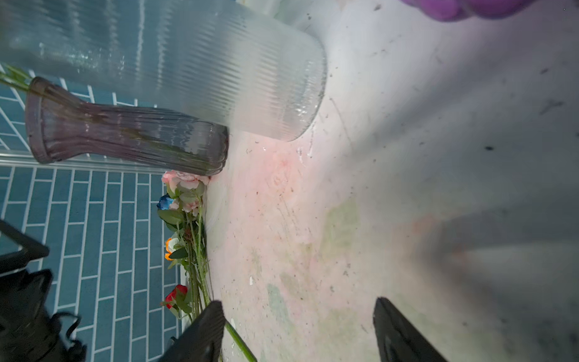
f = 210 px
Query: Between the spot at column 515, row 282 and the spot at column 222, row 280, what's closest to the camera?
Result: spot at column 515, row 282
Query: Between the spot at column 204, row 127 and the spot at column 319, row 209, what's closest to the camera?
Result: spot at column 319, row 209
Query: Between the spot at column 341, row 143 and the spot at column 124, row 150, what's closest to the camera?
Result: spot at column 341, row 143
Query: What's the range from the camera to the spot at column 93, row 126 in mm?
Result: 283
Query: Let me check the distance from the spot at column 319, row 209 to the spot at column 515, row 282. I need it in mm.
Result: 115
Query: Q: distance between the spot at column 341, row 143 and the spot at column 124, row 150 in mm?
Result: 319
